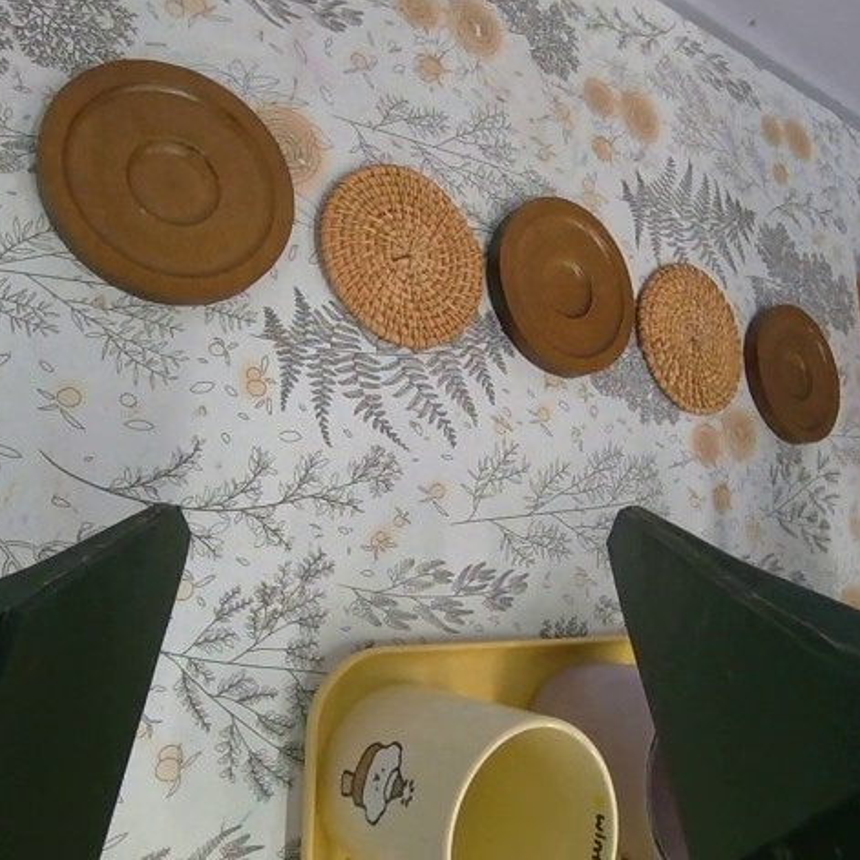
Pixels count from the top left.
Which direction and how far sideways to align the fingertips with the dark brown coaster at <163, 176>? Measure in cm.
Left: 10.5 cm

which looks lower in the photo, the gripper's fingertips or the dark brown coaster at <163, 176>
The gripper's fingertips

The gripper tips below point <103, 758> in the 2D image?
No

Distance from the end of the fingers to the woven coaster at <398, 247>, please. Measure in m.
0.248 m

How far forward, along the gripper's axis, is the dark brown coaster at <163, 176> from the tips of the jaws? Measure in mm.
201 mm

